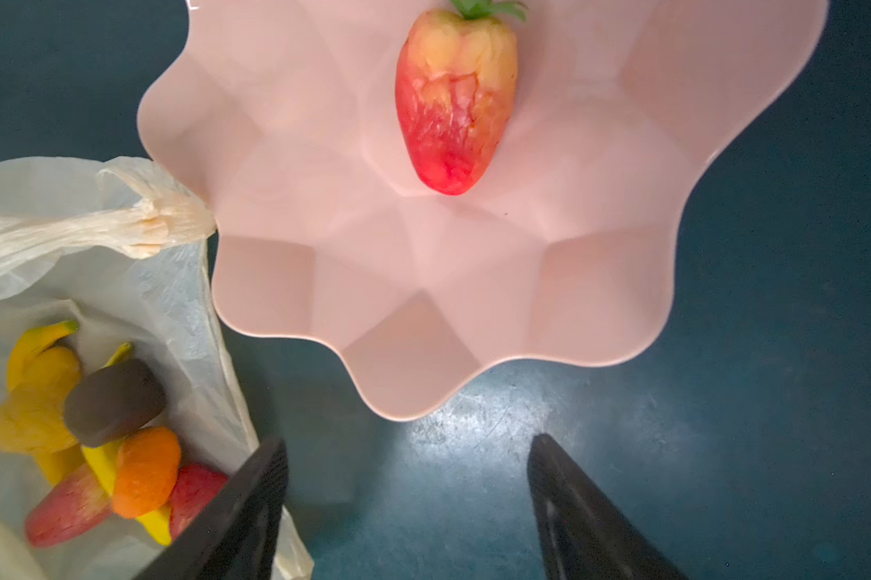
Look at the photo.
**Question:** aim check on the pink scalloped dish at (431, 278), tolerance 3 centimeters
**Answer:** yes

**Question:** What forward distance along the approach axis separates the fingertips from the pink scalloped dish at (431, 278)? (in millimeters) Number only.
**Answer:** 98

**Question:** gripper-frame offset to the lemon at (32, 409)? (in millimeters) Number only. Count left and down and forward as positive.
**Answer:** 309, 154, 150

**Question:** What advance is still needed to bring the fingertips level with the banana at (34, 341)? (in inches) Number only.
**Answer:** 7.6

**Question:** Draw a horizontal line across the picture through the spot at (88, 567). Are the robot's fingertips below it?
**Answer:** no

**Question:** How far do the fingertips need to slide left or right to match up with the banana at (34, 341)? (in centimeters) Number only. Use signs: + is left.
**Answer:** 33.2

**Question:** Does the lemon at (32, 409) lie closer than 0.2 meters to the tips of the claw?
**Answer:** no

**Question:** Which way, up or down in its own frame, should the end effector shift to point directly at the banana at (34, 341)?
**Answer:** down

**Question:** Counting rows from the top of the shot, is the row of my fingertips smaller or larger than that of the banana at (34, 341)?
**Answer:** larger

